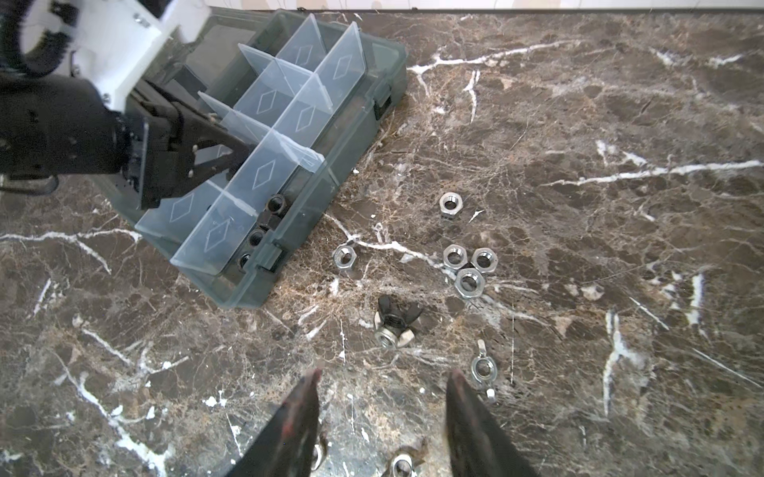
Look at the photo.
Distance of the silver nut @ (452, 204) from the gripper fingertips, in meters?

0.203 meters

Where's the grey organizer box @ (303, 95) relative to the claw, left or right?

left

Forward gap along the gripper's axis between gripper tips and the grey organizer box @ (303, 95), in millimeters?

241 millimeters

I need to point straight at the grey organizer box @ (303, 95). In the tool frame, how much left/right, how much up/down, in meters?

0.081 meters to the left and 0.086 meters up

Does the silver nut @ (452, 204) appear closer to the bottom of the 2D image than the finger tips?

no

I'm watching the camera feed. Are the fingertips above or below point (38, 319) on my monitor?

below

